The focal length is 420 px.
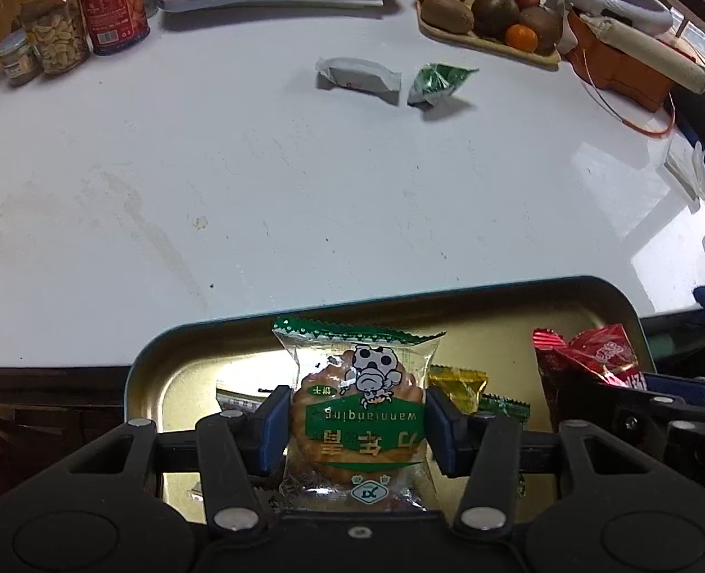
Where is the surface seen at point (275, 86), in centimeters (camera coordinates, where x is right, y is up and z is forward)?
(-7.2, 18.6, 35.3)

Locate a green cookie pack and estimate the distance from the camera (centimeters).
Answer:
(356, 415), 13.7 centimeters

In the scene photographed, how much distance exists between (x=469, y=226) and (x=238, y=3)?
15.68 inches

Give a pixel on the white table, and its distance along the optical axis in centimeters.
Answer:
[245, 184], 29.5 centimeters

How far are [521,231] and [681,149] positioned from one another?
0.339 metres

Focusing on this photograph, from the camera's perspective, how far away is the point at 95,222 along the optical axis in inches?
10.55

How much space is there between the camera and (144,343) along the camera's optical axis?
23.2 centimetres

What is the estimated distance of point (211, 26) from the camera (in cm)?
40.5

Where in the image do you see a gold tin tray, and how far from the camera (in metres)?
(189, 375), 0.221 metres

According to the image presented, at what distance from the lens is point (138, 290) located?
0.248 metres

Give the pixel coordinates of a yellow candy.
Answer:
(457, 384)

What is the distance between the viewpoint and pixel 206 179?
294 mm

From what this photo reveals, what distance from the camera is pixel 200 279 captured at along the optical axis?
0.841 feet

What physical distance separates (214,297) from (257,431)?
162 mm

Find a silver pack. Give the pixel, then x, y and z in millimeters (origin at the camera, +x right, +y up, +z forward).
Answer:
[358, 79], at (5, 188, 347)

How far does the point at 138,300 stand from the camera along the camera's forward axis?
24.5 cm

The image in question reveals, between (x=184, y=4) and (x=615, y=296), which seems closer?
(x=615, y=296)

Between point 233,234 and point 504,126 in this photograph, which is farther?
point 504,126

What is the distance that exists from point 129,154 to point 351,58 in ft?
0.709

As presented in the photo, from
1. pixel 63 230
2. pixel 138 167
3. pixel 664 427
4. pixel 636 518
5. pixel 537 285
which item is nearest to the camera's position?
pixel 636 518

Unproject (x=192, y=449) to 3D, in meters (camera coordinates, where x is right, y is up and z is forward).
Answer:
(-0.040, -0.040, 0.092)

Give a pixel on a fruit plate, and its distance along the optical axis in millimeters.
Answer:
[498,38], 433 millimeters

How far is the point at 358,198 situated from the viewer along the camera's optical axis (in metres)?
0.298
